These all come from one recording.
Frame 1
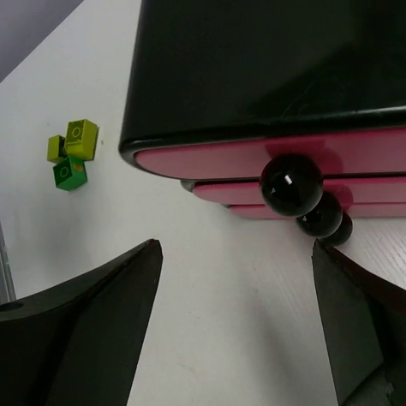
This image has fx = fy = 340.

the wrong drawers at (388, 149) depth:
0.14 meters
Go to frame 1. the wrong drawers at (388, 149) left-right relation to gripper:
right
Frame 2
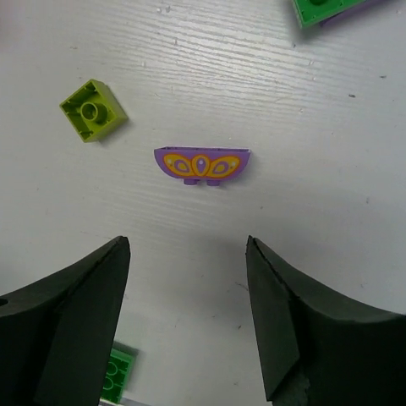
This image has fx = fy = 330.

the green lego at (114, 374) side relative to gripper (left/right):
left
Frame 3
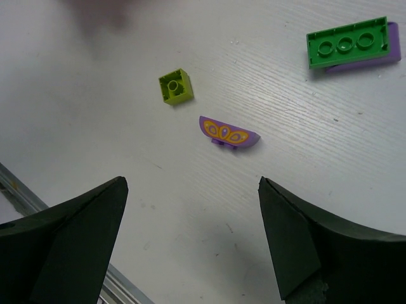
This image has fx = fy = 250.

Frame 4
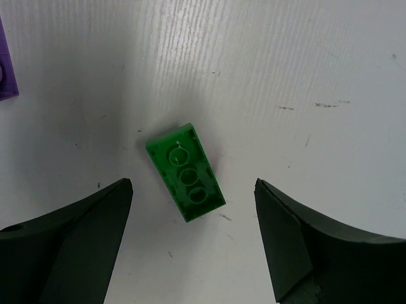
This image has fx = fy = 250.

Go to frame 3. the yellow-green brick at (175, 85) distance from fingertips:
0.19 meters
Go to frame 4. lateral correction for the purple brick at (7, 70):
left
